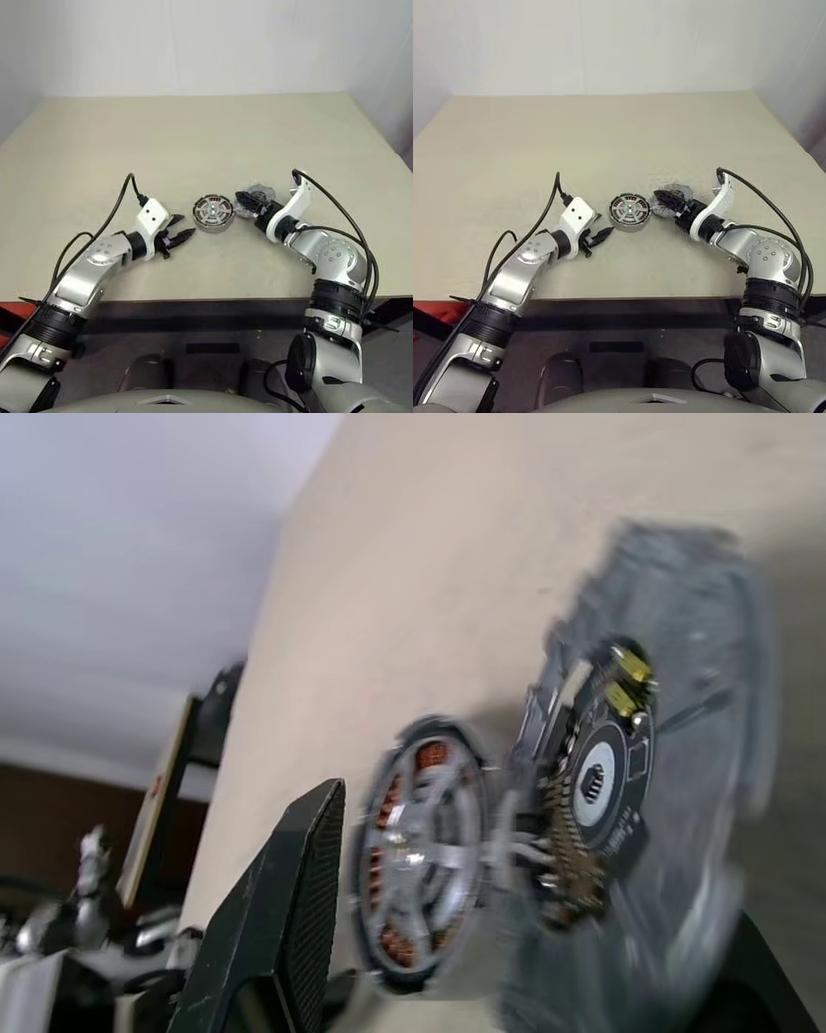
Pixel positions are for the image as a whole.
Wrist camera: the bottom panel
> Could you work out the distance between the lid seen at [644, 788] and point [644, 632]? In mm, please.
That's roughly 30 millimeters.
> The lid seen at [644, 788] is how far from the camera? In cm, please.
8.5 centimeters from the camera.
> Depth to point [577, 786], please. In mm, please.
Roughly 110 millimeters.
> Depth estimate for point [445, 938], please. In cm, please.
Roughly 13.9 centimeters from the viewpoint.
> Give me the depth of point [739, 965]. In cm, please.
6.3 centimeters, roughly.
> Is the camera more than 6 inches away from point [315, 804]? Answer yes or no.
no
